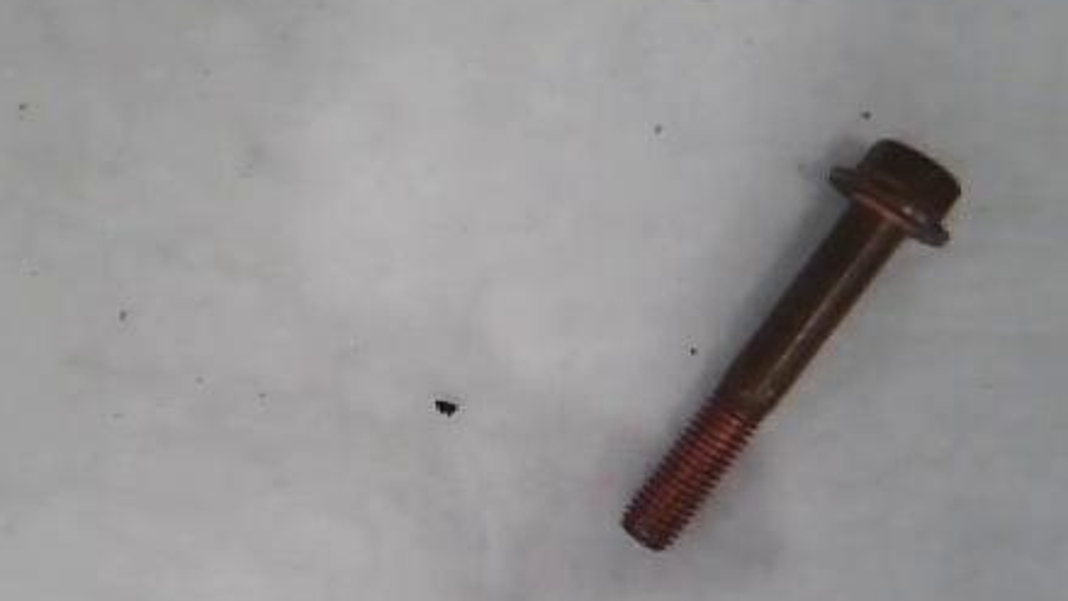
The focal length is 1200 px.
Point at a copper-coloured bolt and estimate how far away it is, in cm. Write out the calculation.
Location: (791, 346)
Opposite edges: (659, 459), (930, 160)
Size in pixels = √((930 − 659)² + (459 − 160)²) = 404 px
Real size ≈ 6.3 cm
Depth = focal length × real size ÷ size in pixels = 1200 × 6.3 ÷ 404 = 18.7 cm
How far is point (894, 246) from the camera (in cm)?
18.7
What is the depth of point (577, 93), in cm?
20.7
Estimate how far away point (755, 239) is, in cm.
20.2
